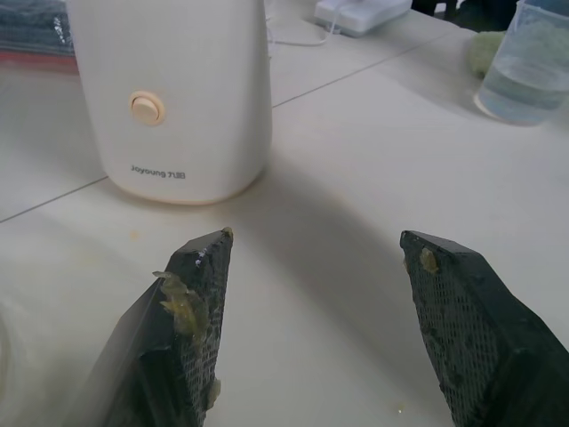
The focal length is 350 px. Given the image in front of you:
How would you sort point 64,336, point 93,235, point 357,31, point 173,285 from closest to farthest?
point 173,285, point 64,336, point 93,235, point 357,31

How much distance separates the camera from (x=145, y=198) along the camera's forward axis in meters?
0.262

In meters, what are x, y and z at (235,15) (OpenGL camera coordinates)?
(-0.028, 0.116, -0.201)

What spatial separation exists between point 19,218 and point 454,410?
0.283 metres

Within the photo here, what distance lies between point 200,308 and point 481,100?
44.4cm

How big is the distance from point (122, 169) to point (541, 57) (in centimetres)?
39.7

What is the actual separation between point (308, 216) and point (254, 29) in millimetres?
130

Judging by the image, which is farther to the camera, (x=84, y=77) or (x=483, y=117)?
(x=483, y=117)

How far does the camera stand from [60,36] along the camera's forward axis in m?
0.379

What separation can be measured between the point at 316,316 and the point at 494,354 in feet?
0.469

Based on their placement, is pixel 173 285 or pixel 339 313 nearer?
pixel 173 285

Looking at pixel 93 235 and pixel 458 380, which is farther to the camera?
pixel 93 235

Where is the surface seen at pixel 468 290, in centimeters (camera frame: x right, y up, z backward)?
(3.6, -1.5, -6.8)

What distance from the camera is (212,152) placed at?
0.782 ft

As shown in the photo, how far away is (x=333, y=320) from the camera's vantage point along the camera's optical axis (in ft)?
0.646

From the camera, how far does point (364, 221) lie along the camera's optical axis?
26.4 centimetres

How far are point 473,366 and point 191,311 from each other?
0.180 feet

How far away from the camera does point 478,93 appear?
408 mm

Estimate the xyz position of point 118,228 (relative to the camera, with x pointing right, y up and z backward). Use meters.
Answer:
(-0.116, -0.009, -0.246)

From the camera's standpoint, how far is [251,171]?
0.272m

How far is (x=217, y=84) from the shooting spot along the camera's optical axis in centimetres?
21.4

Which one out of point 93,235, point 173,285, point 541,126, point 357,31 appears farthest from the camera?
point 357,31

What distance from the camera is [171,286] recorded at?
0.068 m
